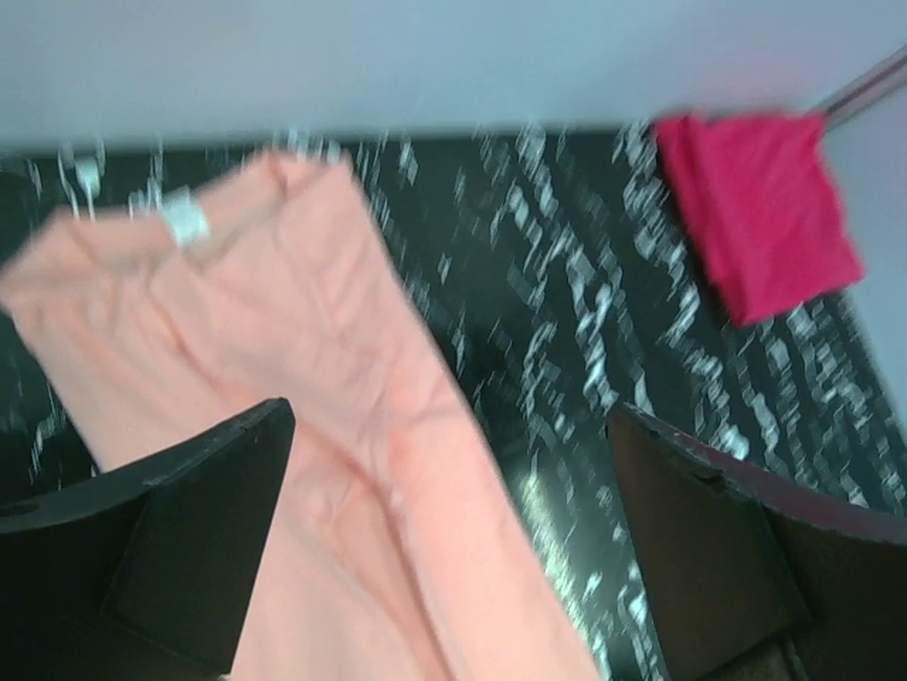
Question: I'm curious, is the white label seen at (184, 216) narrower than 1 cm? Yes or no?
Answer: No.

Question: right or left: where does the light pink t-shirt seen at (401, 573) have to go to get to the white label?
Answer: Left.

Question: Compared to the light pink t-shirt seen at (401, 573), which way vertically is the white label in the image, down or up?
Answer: Up.

